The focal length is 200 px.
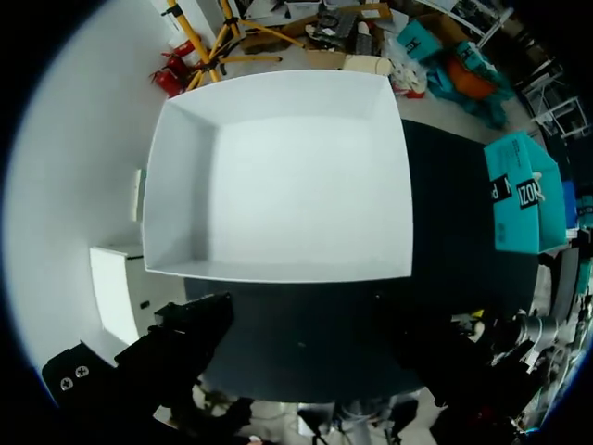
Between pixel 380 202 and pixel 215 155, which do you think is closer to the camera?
pixel 380 202

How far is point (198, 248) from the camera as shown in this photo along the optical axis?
366mm

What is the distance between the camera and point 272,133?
0.36m

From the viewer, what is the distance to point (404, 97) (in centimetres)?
106.8

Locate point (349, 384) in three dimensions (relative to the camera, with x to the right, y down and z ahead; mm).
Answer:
(112, 367, 341)

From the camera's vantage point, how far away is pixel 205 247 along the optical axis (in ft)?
1.20

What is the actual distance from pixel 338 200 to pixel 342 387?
0.43 metres

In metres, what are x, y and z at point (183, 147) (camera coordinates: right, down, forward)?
(-0.235, -0.159, 0.316)

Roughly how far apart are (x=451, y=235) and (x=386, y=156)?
24.4 centimetres

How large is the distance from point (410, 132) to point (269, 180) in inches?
12.75

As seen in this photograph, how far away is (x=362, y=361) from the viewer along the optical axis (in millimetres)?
341

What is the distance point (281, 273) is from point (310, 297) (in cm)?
11.1

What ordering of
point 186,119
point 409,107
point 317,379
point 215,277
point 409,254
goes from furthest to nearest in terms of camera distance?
point 409,107, point 317,379, point 186,119, point 215,277, point 409,254

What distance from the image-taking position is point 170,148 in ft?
0.91

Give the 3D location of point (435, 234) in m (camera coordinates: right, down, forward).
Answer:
(0.278, 0.014, 0.341)

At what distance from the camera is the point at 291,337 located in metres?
0.35

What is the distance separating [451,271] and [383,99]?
37.6cm

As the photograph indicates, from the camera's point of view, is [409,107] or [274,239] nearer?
[274,239]

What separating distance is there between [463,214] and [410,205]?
0.27 metres

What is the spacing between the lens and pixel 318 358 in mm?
347

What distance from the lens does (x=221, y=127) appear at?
36.6 centimetres

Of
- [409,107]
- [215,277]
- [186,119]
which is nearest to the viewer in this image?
[215,277]
